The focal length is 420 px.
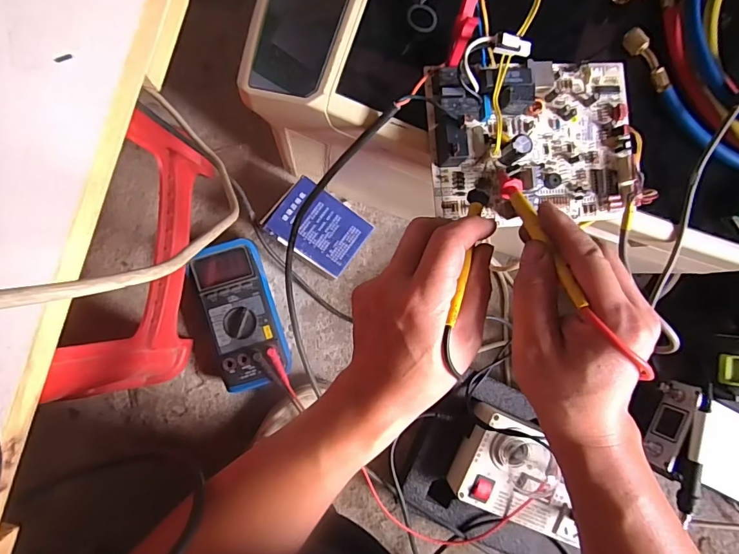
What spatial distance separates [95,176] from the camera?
0.550 feet

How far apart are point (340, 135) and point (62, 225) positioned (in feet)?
0.776

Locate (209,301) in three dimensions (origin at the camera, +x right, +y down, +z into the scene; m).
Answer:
(-0.210, 0.033, 0.557)

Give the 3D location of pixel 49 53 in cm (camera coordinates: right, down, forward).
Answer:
(-12.1, -8.4, 16.0)

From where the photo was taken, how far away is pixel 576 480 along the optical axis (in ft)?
0.826

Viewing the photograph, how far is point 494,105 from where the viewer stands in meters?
0.310

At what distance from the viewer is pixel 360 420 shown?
0.874ft

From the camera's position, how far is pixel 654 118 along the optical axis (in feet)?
1.167

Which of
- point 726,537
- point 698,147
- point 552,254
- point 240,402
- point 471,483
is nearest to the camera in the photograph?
point 552,254

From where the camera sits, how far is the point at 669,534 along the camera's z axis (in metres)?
0.238

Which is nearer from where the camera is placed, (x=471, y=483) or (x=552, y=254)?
(x=552, y=254)

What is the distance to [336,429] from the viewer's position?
268 mm

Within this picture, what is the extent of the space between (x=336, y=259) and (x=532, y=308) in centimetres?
32.3

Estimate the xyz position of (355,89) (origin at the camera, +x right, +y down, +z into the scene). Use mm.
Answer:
(-10, -141, 319)

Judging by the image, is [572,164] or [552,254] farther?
[572,164]

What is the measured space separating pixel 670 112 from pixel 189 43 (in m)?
0.591

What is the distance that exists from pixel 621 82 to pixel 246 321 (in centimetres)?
47.9

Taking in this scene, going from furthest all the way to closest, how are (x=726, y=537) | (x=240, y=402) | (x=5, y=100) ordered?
(x=726, y=537)
(x=240, y=402)
(x=5, y=100)

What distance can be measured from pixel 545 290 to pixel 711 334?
0.421 metres

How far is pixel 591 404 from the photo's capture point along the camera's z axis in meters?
0.231

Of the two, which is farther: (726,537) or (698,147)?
(726,537)

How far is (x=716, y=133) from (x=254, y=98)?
1.198 ft

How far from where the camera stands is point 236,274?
563 mm
